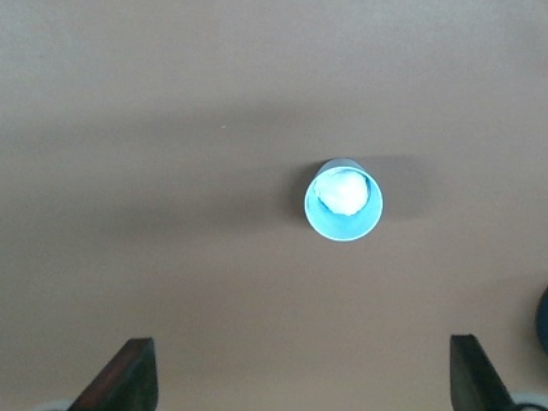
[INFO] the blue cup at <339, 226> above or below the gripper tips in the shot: Above
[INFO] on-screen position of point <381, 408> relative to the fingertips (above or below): Below
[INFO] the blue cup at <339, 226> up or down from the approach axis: Down
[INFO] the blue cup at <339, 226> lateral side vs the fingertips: Right
